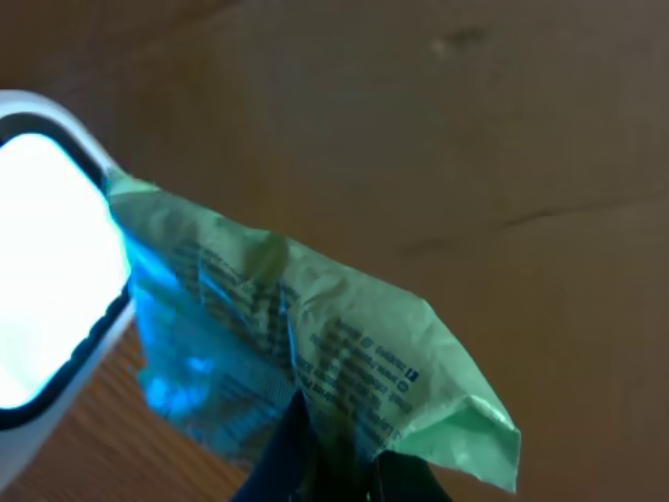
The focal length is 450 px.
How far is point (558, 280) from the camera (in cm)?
25.0
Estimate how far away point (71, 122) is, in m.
0.15
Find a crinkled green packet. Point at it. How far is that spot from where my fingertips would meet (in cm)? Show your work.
Where the fingertips would meet: at (349, 415), depth ≈ 9.5 cm
Crinkled green packet: at (265, 321), depth ≈ 8.7 cm
Ahead = object depth - fingertip depth = 8.7 - 9.5 = -0.8 cm
Right of the fingertips ≈ -1.6 cm
Down from the fingertips ≈ -2.1 cm
Straight-line distance = sqrt(ahead^2 + right^2 + down^2) = sqrt((-0.8)^2 + (-1.6)^2 + (-2.1)^2) = 2.8 cm
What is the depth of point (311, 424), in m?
0.08
